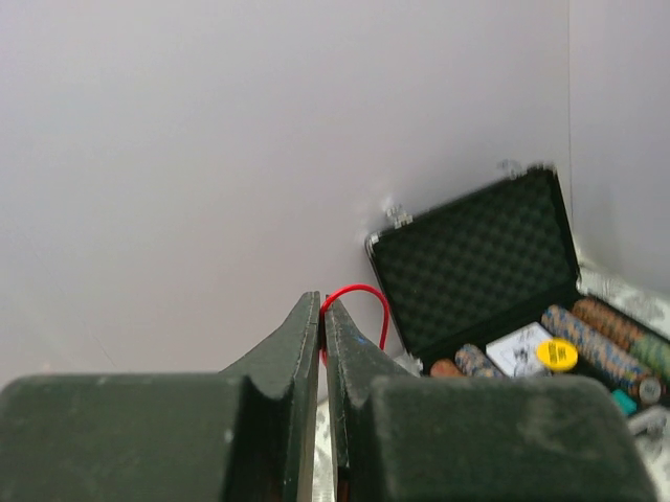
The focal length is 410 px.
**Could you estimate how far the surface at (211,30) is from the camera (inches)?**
About 16.4 in

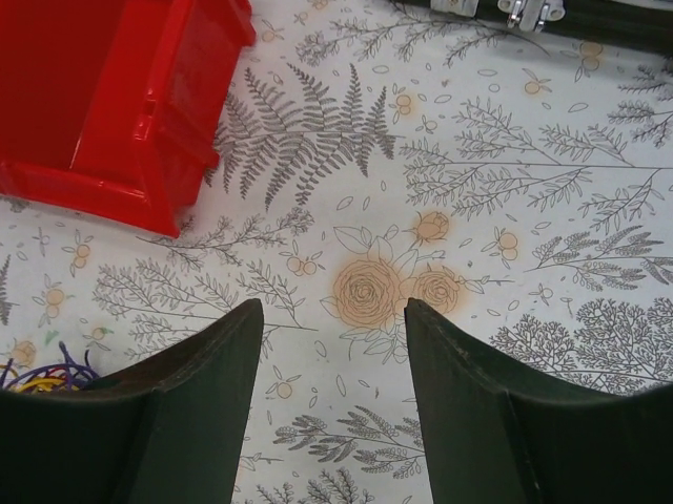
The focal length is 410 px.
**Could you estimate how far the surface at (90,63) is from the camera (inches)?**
About 11.3 in

